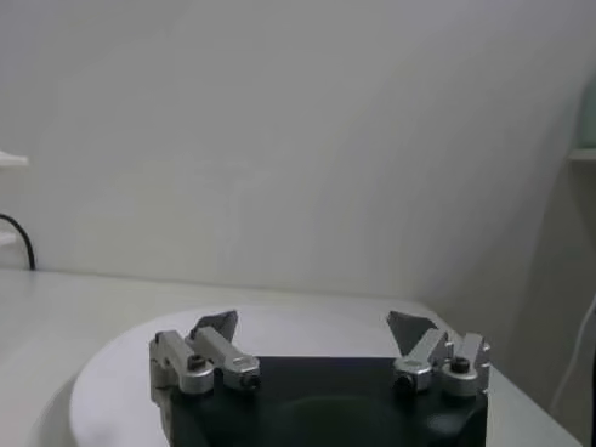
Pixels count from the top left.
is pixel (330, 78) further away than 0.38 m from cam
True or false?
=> True.
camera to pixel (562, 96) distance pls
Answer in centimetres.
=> 65.1 cm.
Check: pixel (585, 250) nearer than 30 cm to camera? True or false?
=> False.
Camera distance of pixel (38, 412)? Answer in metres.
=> 0.304 m.
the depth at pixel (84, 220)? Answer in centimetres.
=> 61.2 cm.
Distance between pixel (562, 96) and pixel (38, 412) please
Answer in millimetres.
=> 807 mm.
